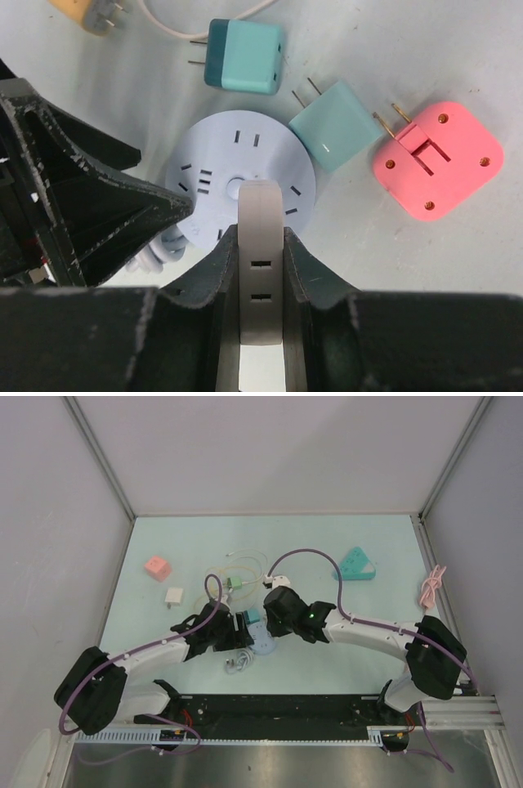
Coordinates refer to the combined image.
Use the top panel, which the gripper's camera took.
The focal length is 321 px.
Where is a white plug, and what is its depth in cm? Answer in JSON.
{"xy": [261, 269], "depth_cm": 11.5}
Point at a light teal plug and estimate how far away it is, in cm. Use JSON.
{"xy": [335, 124], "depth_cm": 19.2}
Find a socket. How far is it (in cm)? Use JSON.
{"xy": [237, 172], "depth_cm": 20.6}
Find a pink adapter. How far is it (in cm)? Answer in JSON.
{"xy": [433, 159], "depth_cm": 19.4}
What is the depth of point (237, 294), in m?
0.11
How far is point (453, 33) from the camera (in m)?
0.19
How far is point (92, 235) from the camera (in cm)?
15.6
